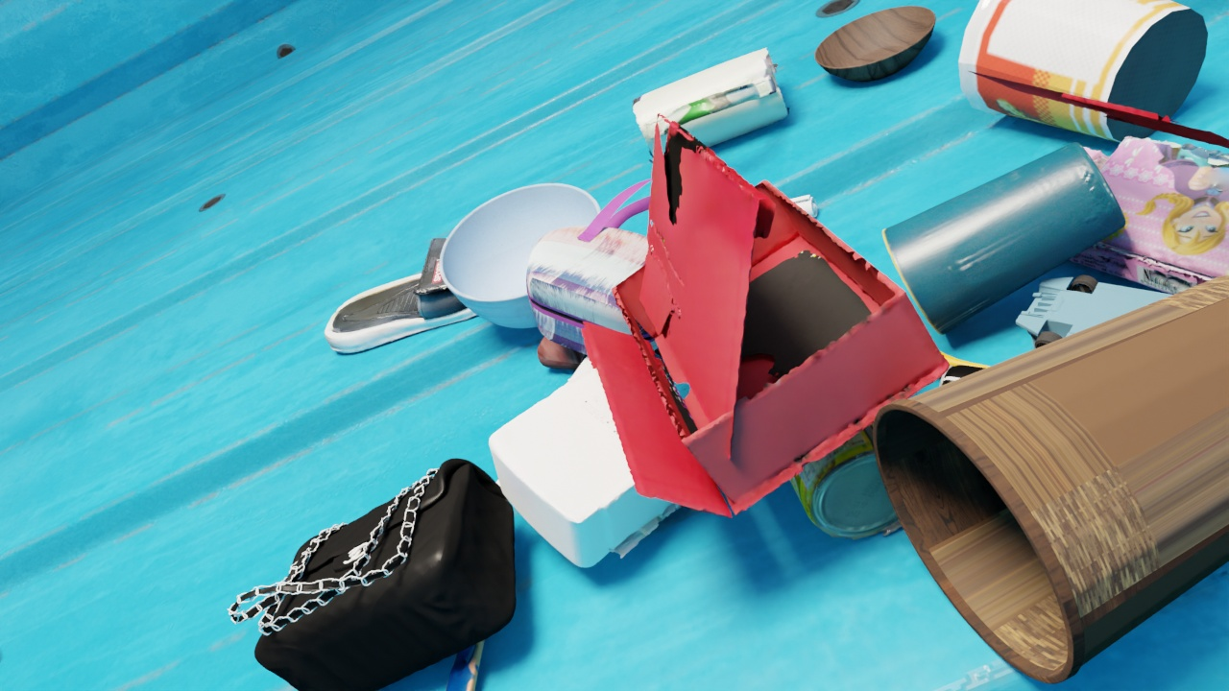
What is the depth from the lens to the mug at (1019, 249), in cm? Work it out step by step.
Opposite edges: (904, 286), (1100, 171)
Real span parallel to the image plane ~ 14.1 cm
Apparent span = sqrt((1100 - 904)**2 + (286 - 171)**2) = 227 px
Focal length ~ 880 px
Distance from the camera = focal length * real span / apparent span = 880 * 14.1 / 227 = 54.7 cm
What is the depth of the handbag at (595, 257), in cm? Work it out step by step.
Opposite edges: (620, 192), (583, 355)
Real span parallel to the image plane ~ 13.1 cm
Apparent span = sqrt((620 - 583)**2 + (355 - 192)**2) = 167 px
Distance from the camera = focal length * real span / apparent span = 880 * 13.1 / 167 = 69.0 cm
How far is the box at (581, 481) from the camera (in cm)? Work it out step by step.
Opposite edges: (523, 413), (629, 551)
Real span parallel to the image plane ~ 11.2 cm
Apparent span = sqrt((629 - 523)**2 + (551 - 413)**2) = 174 px
Distance from the camera = focal length * real span / apparent span = 880 * 11.2 / 174 = 56.6 cm
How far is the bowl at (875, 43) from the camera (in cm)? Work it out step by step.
Opposite edges: (823, 69), (935, 16)
Real span parallel to the image plane ~ 12.6 cm
Apparent span = sqrt((935 - 823)**2 + (69 - 16)**2) = 124 px
Distance from the camera = focal length * real span / apparent span = 880 * 12.6 / 124 = 89.4 cm
